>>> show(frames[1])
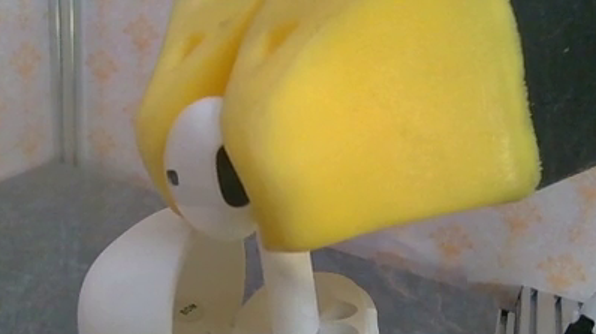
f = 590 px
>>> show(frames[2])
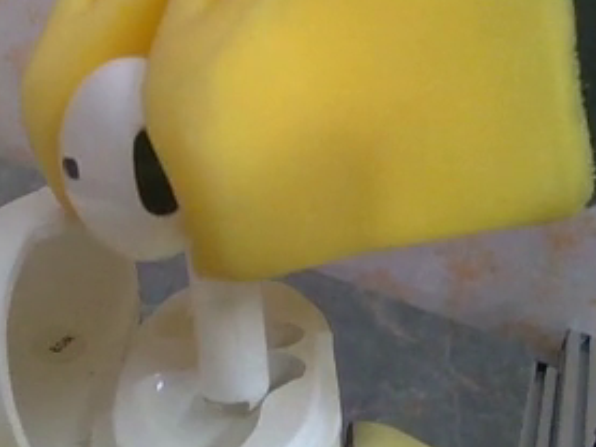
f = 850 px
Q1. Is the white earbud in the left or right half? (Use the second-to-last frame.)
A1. left

